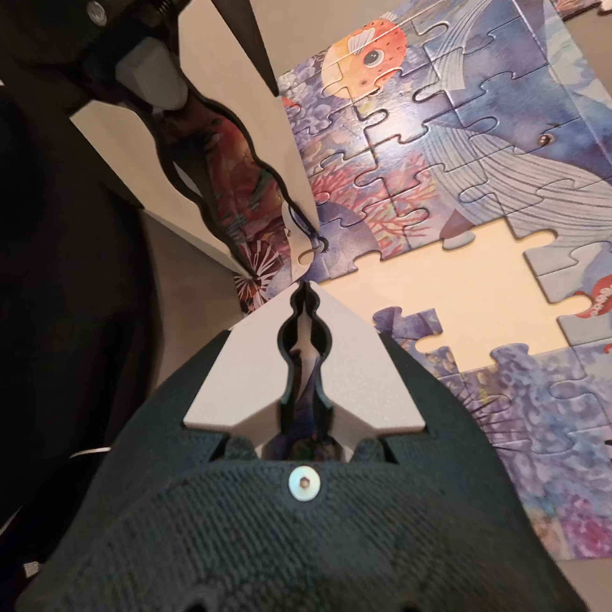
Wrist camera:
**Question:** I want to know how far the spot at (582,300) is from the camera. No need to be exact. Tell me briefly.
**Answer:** The camera sees the spot at (582,300) at a depth of 12 centimeters.

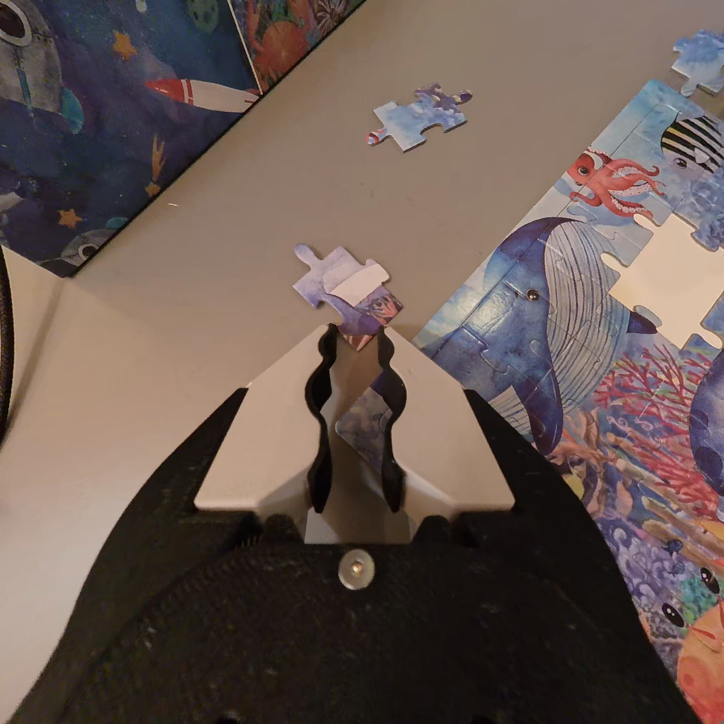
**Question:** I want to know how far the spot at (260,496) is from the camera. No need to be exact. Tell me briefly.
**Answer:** The camera sees the spot at (260,496) at a depth of 6 centimeters.

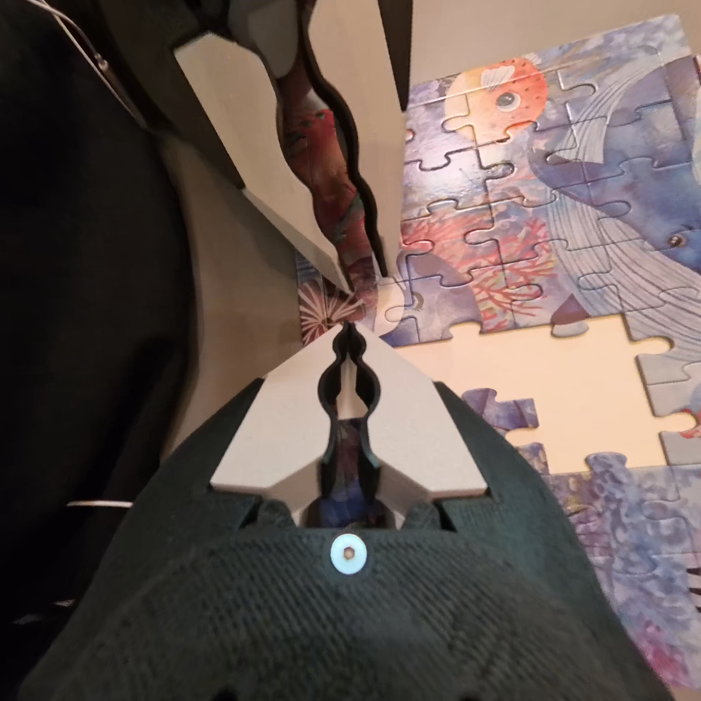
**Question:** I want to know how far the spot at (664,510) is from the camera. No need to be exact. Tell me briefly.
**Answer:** The camera sees the spot at (664,510) at a depth of 13 centimeters.

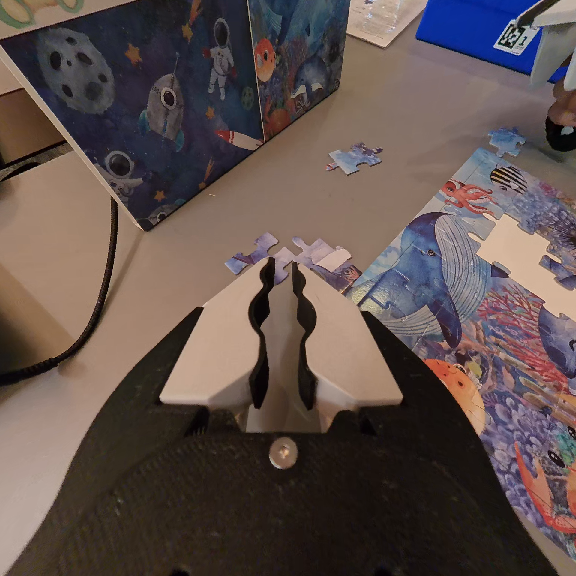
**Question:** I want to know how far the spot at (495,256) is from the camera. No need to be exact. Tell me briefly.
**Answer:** The camera sees the spot at (495,256) at a depth of 22 centimeters.

